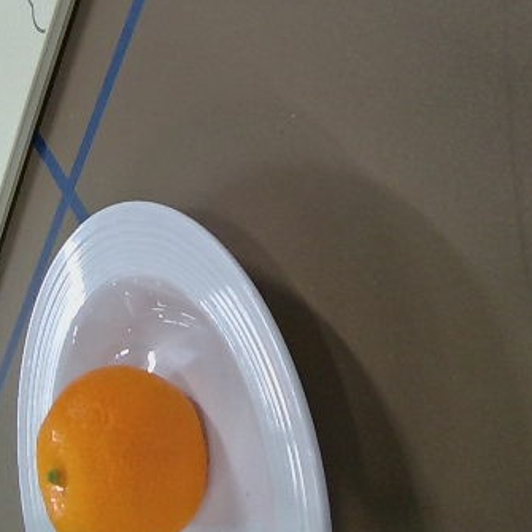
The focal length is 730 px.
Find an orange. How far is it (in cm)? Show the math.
Location: (119, 437)
Opposite edges: (37, 460), (207, 460)
Span in pixels = 207 - 37 = 170 px
Real span ~ 6.8 cm
Depth = focal length * real span / span in pixels = 730 * 6.8 / 170 = 29.2 cm
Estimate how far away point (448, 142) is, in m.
0.224
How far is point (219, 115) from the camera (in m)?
0.313
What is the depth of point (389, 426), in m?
0.238
